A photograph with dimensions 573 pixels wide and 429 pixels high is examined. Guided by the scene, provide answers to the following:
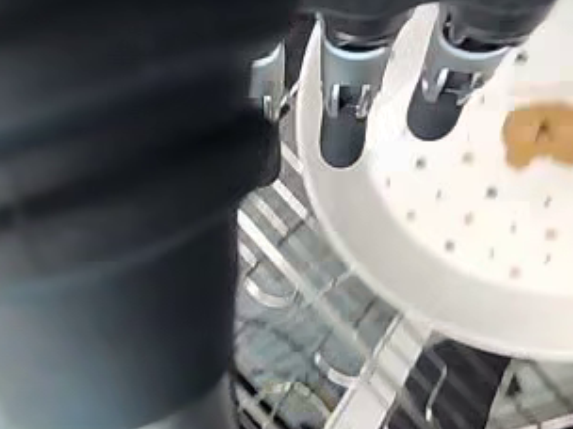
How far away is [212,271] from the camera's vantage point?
0.066 metres

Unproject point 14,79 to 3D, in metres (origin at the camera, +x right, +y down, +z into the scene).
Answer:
(-0.024, -0.012, 0.049)

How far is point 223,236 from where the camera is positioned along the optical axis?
0.067 metres

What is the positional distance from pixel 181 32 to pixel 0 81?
0.017 meters

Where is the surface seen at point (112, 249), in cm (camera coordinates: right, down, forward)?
(-1.8, 0.4, 5.7)

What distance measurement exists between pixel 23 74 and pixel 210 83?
1.9cm

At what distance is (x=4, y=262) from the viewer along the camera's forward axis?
0.054 metres

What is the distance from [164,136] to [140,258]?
13mm

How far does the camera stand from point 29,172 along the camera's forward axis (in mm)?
52

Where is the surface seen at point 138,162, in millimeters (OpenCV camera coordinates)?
(-15, -5, 57)

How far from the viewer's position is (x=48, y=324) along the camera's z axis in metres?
0.057

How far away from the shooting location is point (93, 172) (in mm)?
54

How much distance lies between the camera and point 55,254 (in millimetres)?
55

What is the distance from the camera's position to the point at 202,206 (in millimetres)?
62

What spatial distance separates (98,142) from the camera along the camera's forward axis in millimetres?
54
